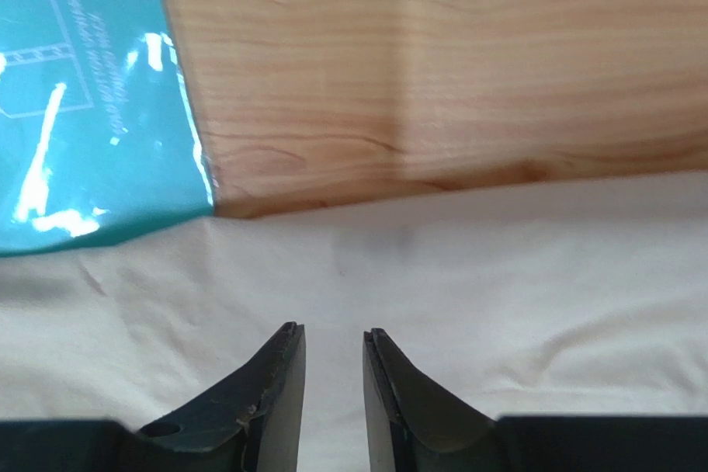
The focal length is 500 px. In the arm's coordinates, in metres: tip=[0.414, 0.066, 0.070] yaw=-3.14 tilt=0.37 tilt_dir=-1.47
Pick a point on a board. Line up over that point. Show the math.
Board: pixel (64, 116)
Spot straight below the gripper: (337, 260)
Error right in the image: about -0.095 m
Error up in the image: about 0.053 m
Image right, in the arm's axes = (cos(yaw), sin(yaw)) = (cos(-3.14), sin(-3.14)) = (-1.000, -0.002)
Image up, in the arm's axes = (-sin(yaw), cos(yaw)) = (0.002, -1.000)
Move = error right * image right + error up * image up = -0.095 * (-1.000, -0.002) + 0.053 * (0.002, -1.000) = (0.095, -0.053) m
New position = tip + move = (0.414, 0.066) + (0.095, -0.053) = (0.509, 0.013) m
Length of the move = sqrt(0.095^2 + (-0.053)^2) = 0.109 m
Lined up already (within 0.02 m)? 0.109 >= 0.02, so no
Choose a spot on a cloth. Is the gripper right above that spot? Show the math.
Cloth: pixel (543, 268)
Spot straight below the gripper: (337, 260)
Error right in the image: about 0.077 m
Error up in the image: about -0.003 m
Image right, in the arm's axes = (cos(yaw), sin(yaw)) = (cos(-3.14), sin(-3.14)) = (-1.000, -0.002)
Image up, in the arm's axes = (-sin(yaw), cos(yaw)) = (0.002, -1.000)
Move = error right * image right + error up * image up = 0.077 * (-1.000, -0.002) + (-0.003) * (0.002, -1.000) = (-0.077, 0.003) m
New position = tip + move = (0.414, 0.066) + (-0.077, 0.003) = (0.337, 0.069) m
Length of the move = sqrt((-0.077)^2 + 0.003^2) = 0.077 m
Lined up (within 0.02 m)? 0.077 >= 0.02, so no
